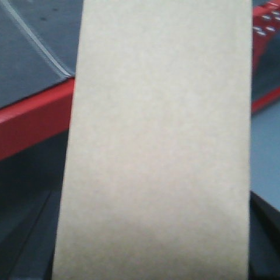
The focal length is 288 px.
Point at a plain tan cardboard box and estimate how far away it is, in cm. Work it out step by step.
Pixel: (160, 146)
Edges: (68, 138), (249, 141)
Size in the image = sqrt((249 - 68)**2 + (141 - 138)**2) = 181 px
True size ~ 5.2 cm
Depth = focal length * true size / size in the image = 288 * 5.2 / 181 = 8.3 cm
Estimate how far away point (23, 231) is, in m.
0.08
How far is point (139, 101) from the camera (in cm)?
8.4
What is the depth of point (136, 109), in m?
0.08
